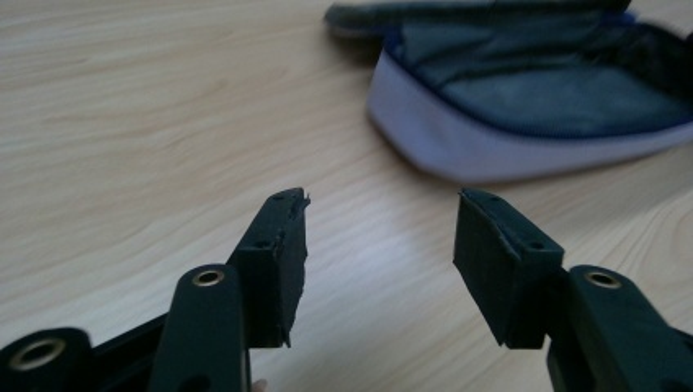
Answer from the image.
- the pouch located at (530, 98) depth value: 0.23 m
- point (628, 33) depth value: 0.26 m
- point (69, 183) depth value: 0.17 m
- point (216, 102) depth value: 0.22 m
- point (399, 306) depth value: 0.14 m
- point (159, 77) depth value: 0.23 m
